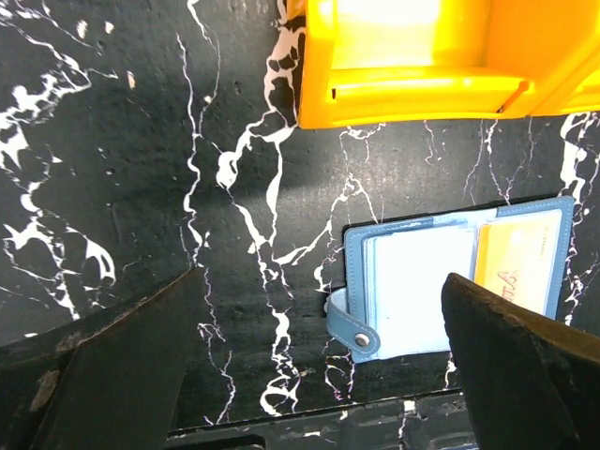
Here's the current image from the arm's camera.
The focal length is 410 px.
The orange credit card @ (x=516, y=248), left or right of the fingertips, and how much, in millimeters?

right 130 millimeters

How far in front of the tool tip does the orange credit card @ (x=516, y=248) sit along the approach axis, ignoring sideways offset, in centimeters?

8.1 centimeters

